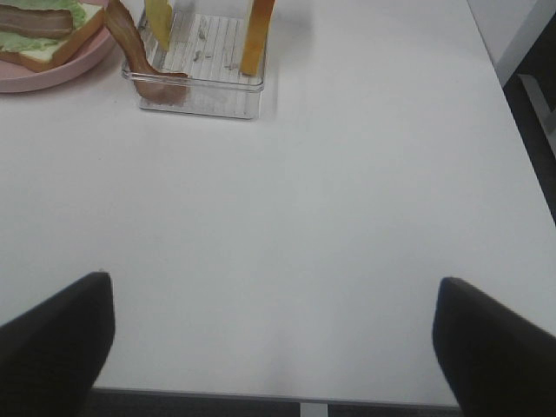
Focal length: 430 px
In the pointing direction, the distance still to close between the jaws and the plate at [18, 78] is 32.4 cm.
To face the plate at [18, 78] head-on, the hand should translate 23.6 cm to the left and 2.6 cm up.
